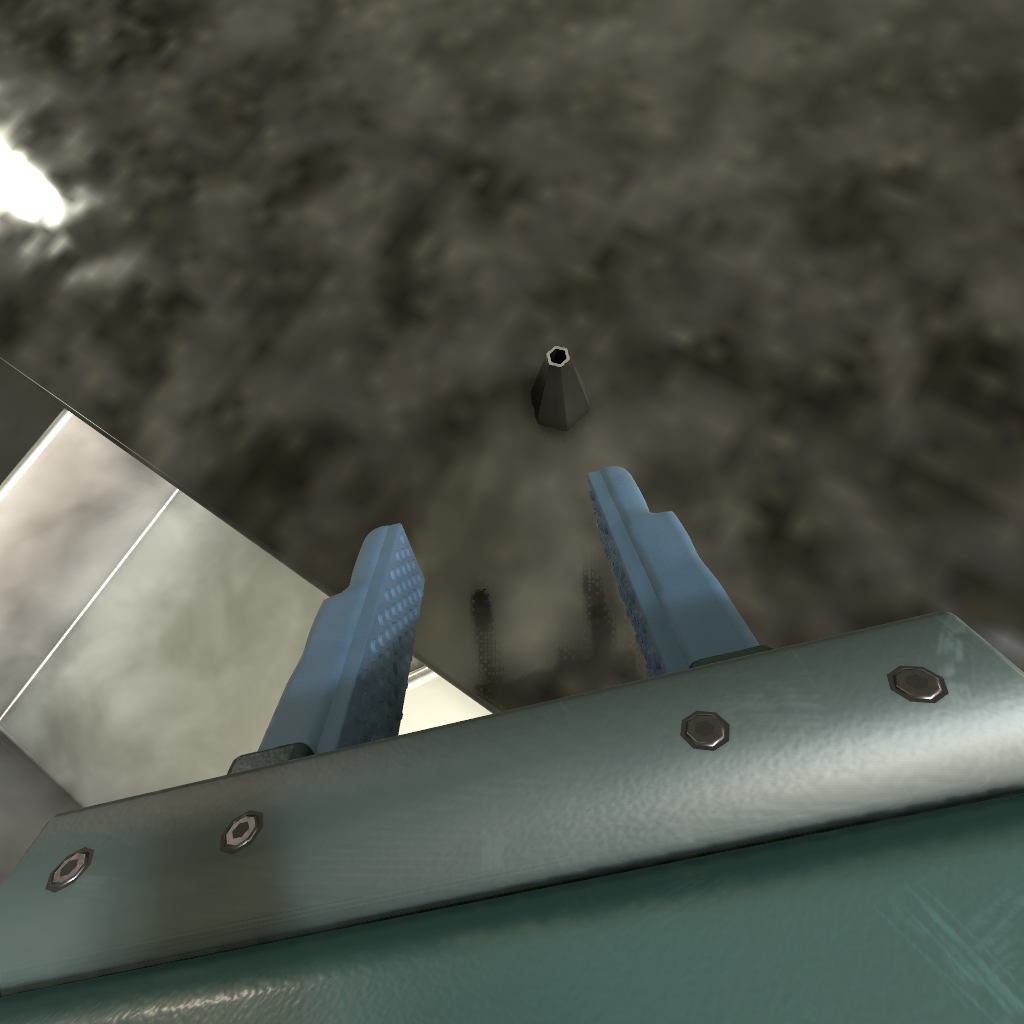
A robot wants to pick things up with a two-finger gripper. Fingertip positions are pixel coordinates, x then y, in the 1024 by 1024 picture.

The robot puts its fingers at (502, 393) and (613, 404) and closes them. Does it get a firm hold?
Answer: Yes

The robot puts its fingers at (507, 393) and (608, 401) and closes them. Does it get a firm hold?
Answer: Yes

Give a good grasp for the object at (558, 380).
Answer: [[505, 405], [610, 398]]

